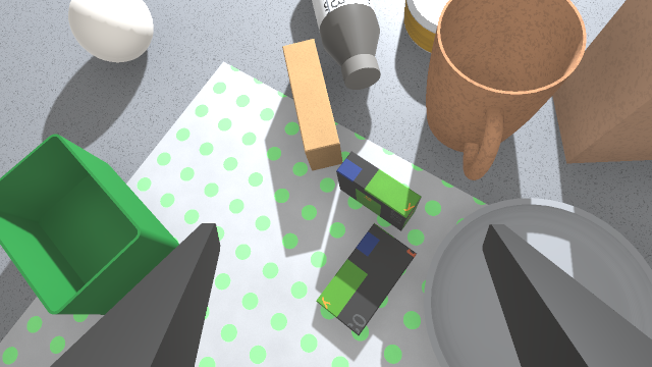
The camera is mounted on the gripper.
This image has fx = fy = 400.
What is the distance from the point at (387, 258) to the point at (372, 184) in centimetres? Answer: 6 centimeters
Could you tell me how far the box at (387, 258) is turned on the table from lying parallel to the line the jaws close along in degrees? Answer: 52°
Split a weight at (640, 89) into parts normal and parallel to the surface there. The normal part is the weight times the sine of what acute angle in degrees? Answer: 0°
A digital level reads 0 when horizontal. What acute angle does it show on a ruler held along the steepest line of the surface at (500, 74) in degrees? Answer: 82°
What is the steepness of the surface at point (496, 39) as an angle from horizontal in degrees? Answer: 86°
